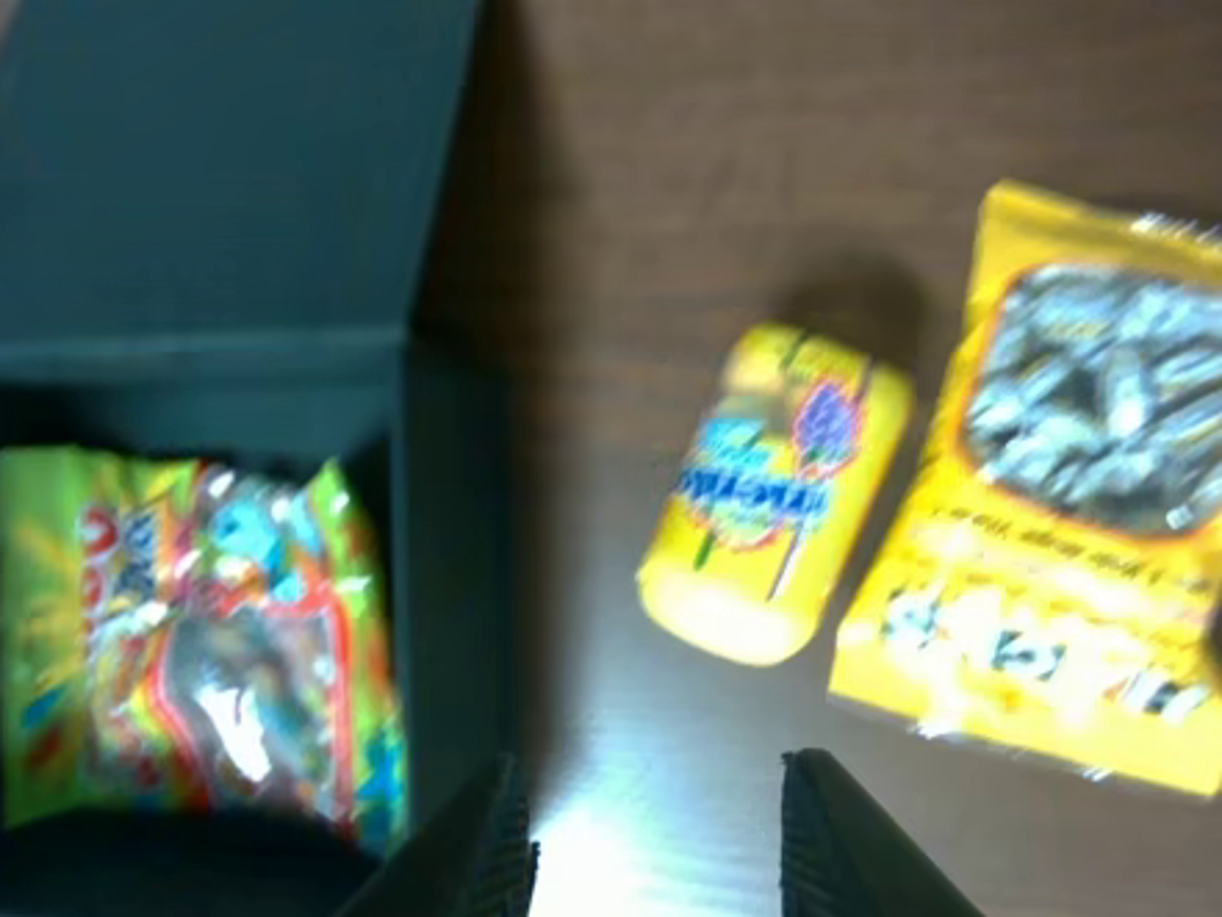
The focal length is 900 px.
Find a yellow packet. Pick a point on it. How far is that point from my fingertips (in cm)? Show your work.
Where the fingertips would meet: at (641, 822), depth ≈ 9.5 cm
Yellow packet: at (1159, 333), depth ≈ 25.4 cm
Ahead = object depth − fingertip depth = 25.4 − 9.5 = 15.9 cm
Right of the fingertips ≈ 14.7 cm
Down from the fingertips ≈ -8.0 cm
Straight-line distance = √(ahead² + right² + down²) = √(15.9² + 14.7² + (-8.0)²) = 23.1 cm
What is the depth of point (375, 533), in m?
0.334
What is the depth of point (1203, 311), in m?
0.251
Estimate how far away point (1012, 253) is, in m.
0.273
